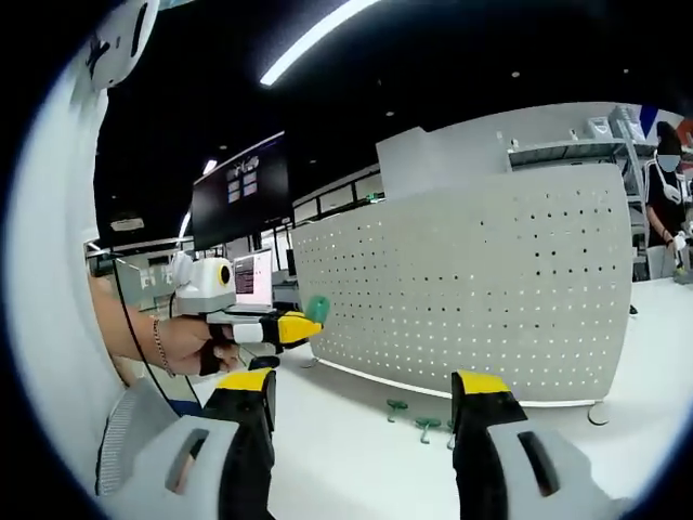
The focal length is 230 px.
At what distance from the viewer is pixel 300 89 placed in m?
1.866

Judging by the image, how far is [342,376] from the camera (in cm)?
50.9

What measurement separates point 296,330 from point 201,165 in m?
3.692

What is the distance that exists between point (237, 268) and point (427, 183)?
2407 millimetres

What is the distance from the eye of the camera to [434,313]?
0.363 metres

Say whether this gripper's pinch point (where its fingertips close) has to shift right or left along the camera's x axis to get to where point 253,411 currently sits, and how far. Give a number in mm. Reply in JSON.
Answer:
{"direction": "left", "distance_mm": 51}

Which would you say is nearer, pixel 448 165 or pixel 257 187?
pixel 257 187

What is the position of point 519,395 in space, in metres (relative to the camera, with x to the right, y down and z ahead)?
(0.266, 0.217, 0.268)

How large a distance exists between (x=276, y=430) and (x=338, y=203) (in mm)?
4363

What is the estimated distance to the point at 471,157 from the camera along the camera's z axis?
233.2cm

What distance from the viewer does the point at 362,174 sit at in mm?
3883

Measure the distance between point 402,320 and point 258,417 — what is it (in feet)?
1.201

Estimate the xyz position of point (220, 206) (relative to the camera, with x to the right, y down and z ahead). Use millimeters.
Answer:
(-590, -253, 814)

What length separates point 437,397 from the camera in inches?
14.45

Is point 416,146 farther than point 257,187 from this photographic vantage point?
Yes

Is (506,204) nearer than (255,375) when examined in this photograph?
No

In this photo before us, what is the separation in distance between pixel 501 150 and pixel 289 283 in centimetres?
324.1

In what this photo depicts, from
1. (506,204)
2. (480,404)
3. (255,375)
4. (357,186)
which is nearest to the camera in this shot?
(480,404)

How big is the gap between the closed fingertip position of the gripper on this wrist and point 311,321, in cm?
13.5

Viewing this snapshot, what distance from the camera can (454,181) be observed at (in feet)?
8.293

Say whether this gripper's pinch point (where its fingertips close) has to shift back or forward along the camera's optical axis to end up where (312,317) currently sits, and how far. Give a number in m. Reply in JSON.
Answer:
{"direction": "forward", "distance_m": 0.119}

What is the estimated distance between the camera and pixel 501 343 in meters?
0.291

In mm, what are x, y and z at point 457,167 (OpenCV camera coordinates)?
(1206, -1225, 2471)

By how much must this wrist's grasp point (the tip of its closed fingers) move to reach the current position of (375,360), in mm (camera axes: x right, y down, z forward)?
(21, 148, 338)

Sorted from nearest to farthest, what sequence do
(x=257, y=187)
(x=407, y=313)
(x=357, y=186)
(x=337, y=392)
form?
(x=407, y=313)
(x=337, y=392)
(x=257, y=187)
(x=357, y=186)

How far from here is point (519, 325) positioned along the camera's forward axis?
0.271 meters

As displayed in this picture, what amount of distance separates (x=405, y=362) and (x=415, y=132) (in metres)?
3.028
